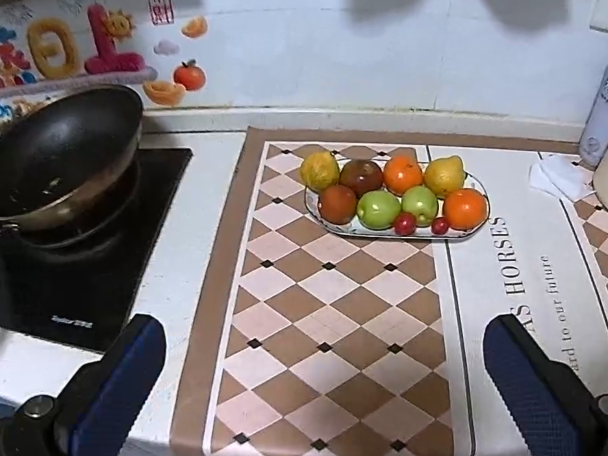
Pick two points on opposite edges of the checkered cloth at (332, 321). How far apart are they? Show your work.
Actual size ≈ 26.3 cm
Endpoints: (230, 317), (441, 326)
Size in pixels = √((441 − 230)² + (326 − 317)²) = 211 px
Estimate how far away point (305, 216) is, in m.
0.623
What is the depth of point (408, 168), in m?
0.613
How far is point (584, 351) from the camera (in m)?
0.443
